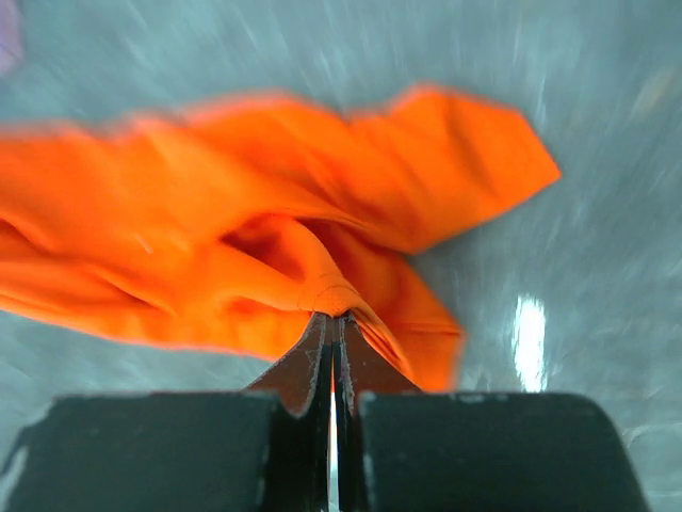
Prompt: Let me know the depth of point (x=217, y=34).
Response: 0.360 m

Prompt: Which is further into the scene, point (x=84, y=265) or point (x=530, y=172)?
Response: Point (x=84, y=265)

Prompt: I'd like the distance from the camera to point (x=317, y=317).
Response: 0.130 m

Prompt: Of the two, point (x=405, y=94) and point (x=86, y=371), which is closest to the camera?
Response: Point (x=405, y=94)

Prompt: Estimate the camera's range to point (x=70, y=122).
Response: 0.415 m

